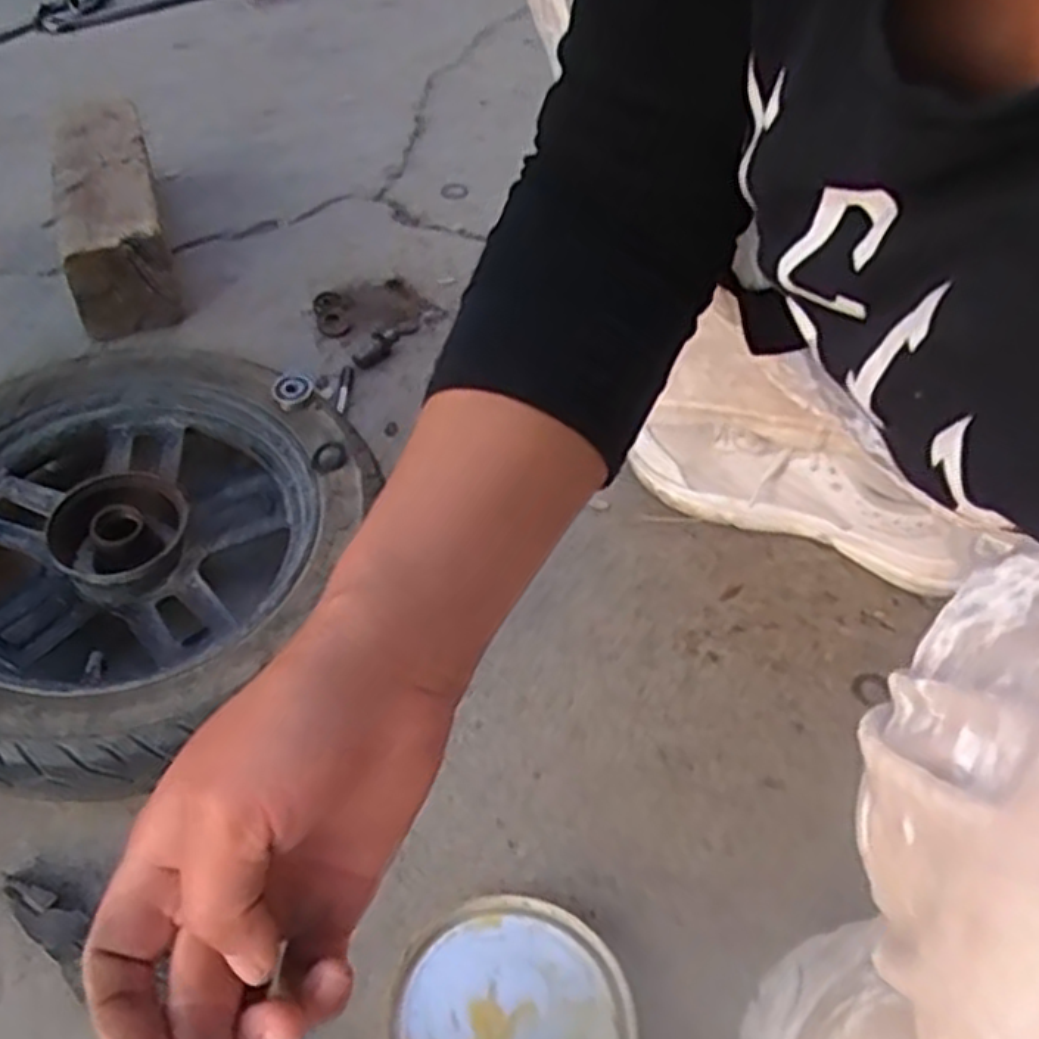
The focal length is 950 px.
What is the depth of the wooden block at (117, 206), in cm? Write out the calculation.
Edges: (80, 105), (135, 334)
Real span ~ 22.0 cm
Span in the image = sqrt((135 - 80)**2 + (334 - 105)**2) = 236 px
Distance = focal length * real span / span in the image = 950 * 22.0 / 236 = 88.6 cm
